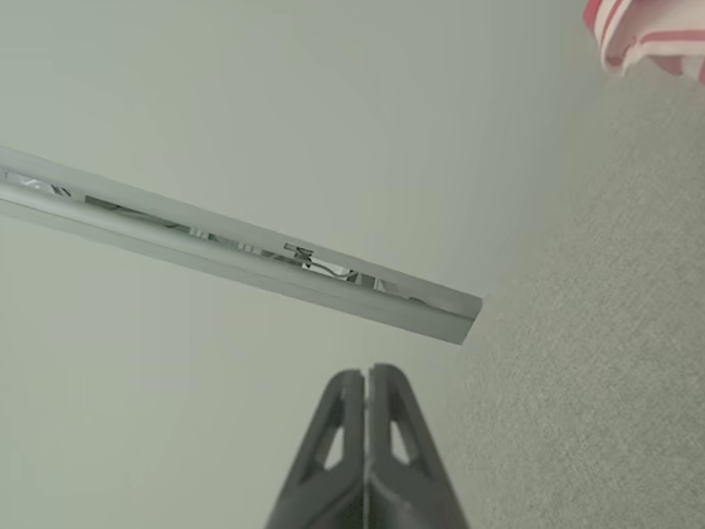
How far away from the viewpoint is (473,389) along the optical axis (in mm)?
387

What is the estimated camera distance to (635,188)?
0.912 feet

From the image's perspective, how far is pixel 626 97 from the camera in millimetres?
314

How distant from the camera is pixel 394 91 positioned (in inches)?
18.50

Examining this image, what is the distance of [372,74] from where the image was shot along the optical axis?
462mm

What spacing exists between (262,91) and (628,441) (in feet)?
1.149

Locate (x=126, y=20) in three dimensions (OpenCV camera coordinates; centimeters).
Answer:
(-15.6, -16.8, 43.3)

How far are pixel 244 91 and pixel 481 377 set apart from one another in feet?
0.874

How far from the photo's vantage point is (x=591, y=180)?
325 millimetres

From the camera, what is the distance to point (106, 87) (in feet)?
1.508

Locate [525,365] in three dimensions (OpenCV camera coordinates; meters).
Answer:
(0.091, 0.053, 0.326)

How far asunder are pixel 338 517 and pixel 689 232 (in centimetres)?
20.5

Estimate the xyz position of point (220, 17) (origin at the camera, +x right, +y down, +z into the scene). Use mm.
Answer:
(-91, -171, 434)

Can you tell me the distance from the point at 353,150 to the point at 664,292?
0.301m

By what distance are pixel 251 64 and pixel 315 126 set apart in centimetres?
6.5

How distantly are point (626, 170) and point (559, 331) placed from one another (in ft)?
0.271

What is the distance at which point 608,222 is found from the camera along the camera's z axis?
29.1cm

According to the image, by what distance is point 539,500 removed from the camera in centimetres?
27.1
